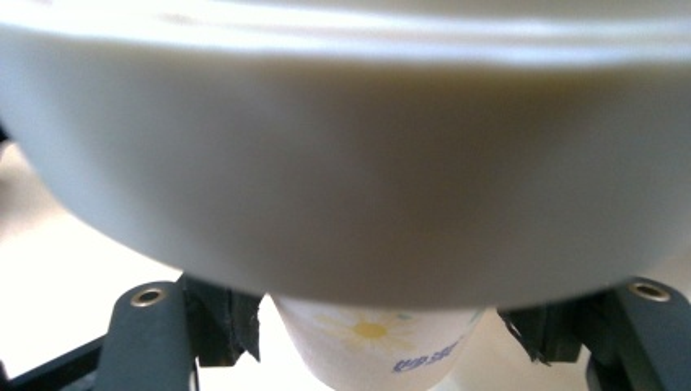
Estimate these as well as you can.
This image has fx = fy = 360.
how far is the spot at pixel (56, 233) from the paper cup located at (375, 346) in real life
0.286 m
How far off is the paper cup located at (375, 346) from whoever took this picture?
0.072 m
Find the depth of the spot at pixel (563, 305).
0.073 m
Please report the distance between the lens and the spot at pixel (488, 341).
0.209 m
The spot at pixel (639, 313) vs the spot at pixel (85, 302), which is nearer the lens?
The spot at pixel (639, 313)
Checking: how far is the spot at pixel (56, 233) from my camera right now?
0.258 m
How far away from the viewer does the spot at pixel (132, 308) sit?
0.064 m
